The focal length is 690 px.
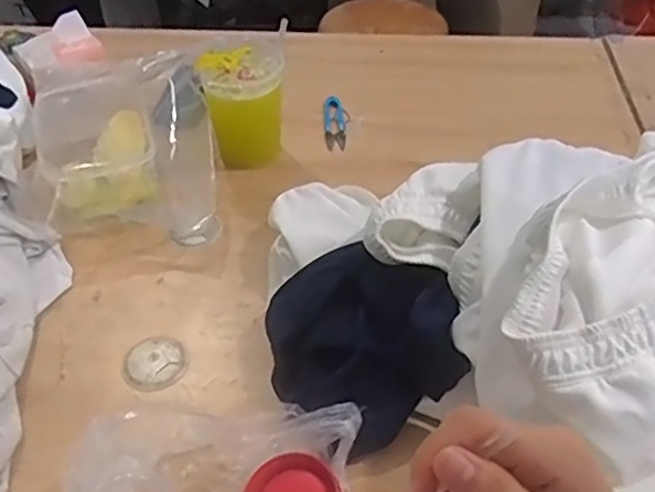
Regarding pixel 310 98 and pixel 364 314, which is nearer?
pixel 364 314

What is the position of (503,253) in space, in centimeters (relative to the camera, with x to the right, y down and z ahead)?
(14.7, 0.6, 57.6)

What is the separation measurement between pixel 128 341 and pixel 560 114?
27.60 inches

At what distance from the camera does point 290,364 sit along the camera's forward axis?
2.190ft

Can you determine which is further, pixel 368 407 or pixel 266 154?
pixel 266 154

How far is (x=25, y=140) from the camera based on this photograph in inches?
36.14

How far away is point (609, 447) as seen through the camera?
0.497 meters

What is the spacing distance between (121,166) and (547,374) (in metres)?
0.580

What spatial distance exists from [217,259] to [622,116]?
2.037ft

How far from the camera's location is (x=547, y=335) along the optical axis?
0.521m

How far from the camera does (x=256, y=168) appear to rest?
92.9 cm

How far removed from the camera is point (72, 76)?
3.219 ft

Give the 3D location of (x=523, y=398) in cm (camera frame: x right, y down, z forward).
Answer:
(15.2, 11.9, 53.6)

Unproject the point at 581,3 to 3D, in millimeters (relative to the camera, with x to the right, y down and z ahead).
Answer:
(888, -846, 2412)

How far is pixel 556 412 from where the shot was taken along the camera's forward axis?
1.680 ft

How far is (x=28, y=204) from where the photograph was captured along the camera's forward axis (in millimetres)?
814

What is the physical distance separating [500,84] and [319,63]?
0.284 metres

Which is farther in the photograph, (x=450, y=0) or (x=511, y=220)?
(x=450, y=0)

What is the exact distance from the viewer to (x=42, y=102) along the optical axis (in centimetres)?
90.1

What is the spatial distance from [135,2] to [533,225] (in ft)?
6.597

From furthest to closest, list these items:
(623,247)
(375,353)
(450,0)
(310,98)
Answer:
(450,0) → (310,98) → (375,353) → (623,247)

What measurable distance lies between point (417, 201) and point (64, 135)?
1.679 ft

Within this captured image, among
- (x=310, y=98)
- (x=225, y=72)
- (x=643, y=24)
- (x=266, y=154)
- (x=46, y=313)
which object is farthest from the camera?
(x=643, y=24)
